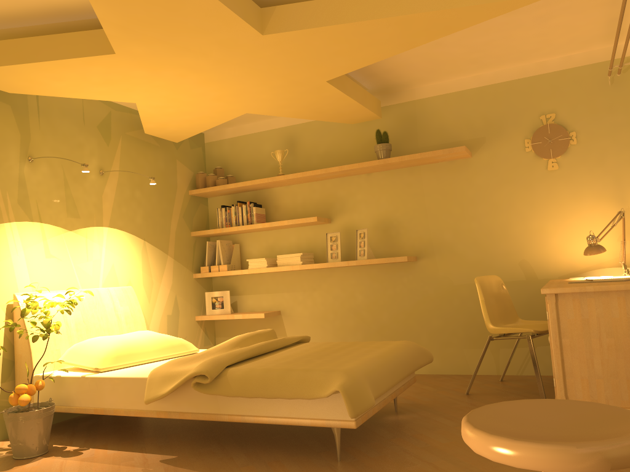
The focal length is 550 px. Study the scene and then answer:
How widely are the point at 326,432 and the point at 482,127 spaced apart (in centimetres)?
271

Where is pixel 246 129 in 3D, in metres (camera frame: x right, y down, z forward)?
(-0.67, -1.04, 5.34)

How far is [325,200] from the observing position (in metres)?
4.95

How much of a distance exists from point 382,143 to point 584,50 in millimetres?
1636

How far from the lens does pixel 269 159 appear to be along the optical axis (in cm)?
522

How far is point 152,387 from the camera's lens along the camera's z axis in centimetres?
284

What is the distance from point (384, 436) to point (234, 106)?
98.2 inches

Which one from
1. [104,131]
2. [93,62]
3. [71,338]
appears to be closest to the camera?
[93,62]

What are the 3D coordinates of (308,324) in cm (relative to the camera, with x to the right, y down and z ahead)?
(-6, 81, 497)

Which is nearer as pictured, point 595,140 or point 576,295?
point 576,295

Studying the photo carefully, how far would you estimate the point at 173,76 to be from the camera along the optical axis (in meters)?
3.36

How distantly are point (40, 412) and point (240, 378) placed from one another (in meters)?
1.18

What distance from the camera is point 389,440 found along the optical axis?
2.79m

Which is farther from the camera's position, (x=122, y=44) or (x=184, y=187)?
(x=184, y=187)

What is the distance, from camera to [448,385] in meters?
4.00

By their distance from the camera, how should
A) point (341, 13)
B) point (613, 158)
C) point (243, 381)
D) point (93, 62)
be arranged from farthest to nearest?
point (613, 158) > point (93, 62) > point (341, 13) > point (243, 381)

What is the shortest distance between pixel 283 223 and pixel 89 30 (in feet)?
7.43

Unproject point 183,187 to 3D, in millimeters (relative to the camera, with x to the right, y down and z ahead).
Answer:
(-1248, -457, 5160)

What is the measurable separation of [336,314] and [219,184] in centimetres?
163

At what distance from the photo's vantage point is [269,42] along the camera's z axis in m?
2.98

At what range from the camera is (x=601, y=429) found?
1021 millimetres

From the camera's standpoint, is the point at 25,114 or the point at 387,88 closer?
the point at 25,114

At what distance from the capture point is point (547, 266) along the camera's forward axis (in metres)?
4.14
